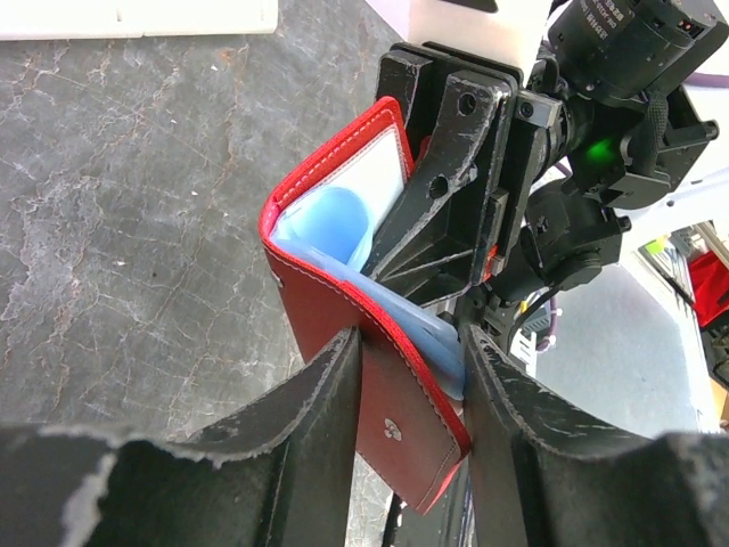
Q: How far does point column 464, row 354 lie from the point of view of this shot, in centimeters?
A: 12.8 centimeters
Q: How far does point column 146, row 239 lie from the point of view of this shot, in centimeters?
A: 31.0 centimeters
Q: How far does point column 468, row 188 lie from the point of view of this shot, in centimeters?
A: 20.6 centimeters
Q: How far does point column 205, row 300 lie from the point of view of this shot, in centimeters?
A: 31.6 centimeters
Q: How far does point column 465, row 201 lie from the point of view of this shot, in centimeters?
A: 21.0 centimeters
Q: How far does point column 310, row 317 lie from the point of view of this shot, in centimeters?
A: 16.0 centimeters
